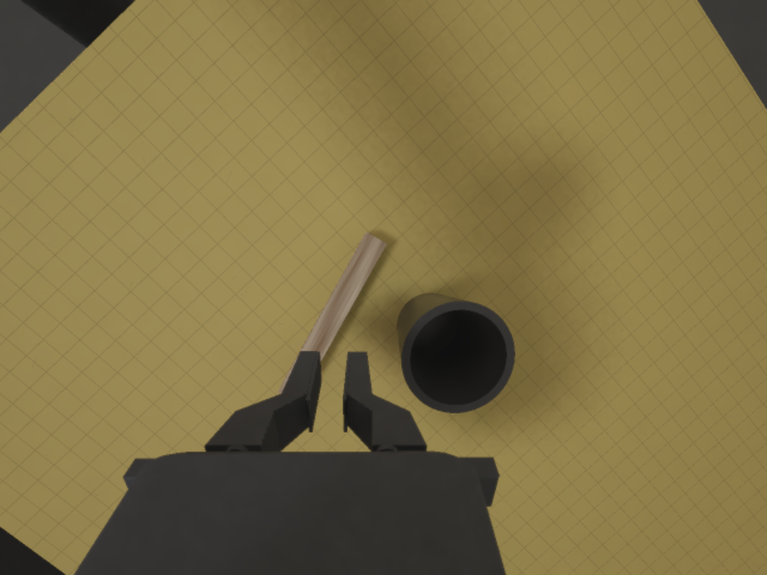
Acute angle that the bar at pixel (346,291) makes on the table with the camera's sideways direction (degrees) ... 60
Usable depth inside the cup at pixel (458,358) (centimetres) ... 6.1
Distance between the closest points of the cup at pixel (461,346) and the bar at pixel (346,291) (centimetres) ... 2.8
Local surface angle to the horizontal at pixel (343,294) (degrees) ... 1
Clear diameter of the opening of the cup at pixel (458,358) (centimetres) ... 4.6
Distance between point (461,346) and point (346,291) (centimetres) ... 7.6
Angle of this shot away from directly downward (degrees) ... 9
